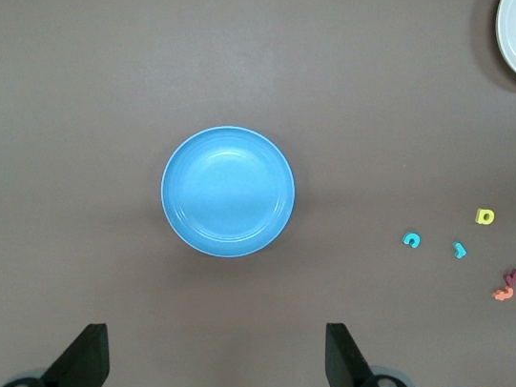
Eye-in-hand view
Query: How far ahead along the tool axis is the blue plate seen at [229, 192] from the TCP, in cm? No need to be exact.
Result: About 41cm.
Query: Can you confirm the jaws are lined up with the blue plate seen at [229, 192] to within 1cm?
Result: No.
